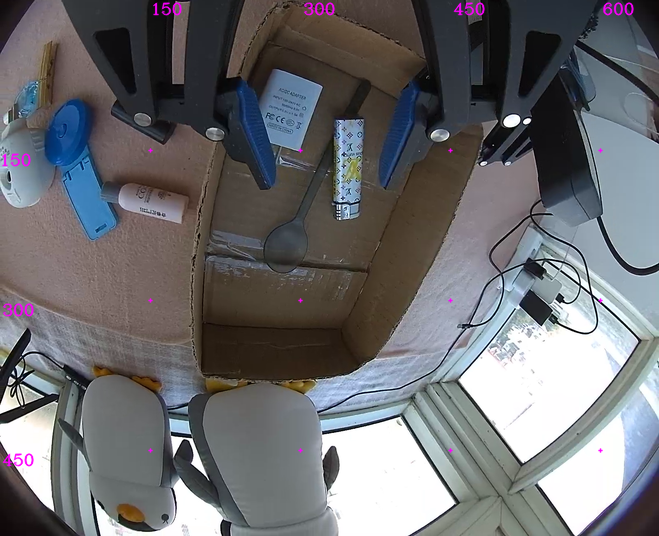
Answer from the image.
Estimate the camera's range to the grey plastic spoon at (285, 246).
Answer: 20.9 centimeters.
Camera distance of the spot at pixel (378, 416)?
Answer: 45.7 centimeters.
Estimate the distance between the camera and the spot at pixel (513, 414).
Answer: 35.4 centimeters.
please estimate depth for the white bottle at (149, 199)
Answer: 14.1 centimeters.
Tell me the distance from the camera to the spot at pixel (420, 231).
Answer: 20.6 centimeters.
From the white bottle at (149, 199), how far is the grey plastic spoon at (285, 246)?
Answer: 11.5 centimeters.
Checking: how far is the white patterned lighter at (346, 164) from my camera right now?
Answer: 18.0 centimeters.
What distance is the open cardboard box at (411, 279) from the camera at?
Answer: 21.0 centimeters.
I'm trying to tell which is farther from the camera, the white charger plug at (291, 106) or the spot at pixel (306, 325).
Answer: The spot at pixel (306, 325).
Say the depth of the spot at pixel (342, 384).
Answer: 36.9 centimeters.
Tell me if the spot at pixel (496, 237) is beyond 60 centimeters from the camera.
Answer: No.
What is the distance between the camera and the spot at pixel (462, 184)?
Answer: 17.2 centimeters.
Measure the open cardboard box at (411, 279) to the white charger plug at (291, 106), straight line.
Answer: 16.4 centimeters.
